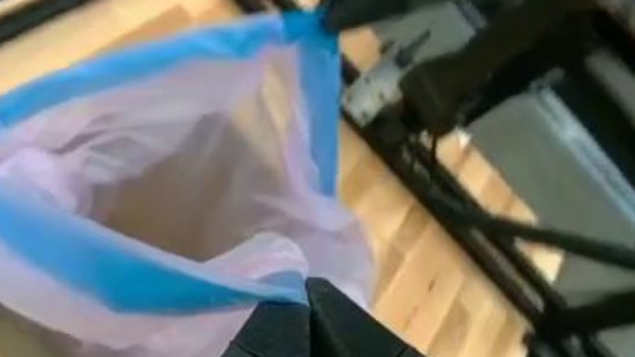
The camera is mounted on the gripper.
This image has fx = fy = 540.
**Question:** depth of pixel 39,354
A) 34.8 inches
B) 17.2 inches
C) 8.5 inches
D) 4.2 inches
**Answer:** B

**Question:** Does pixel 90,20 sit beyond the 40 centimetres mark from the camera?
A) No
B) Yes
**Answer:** B

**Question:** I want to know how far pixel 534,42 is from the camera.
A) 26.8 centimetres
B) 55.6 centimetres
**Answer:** B

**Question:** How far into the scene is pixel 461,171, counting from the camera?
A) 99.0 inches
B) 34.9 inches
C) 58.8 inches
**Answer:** B

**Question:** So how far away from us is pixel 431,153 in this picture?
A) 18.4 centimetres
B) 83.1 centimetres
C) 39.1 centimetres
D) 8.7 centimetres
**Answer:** B

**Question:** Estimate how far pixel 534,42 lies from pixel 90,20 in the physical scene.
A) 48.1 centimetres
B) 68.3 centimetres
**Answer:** A

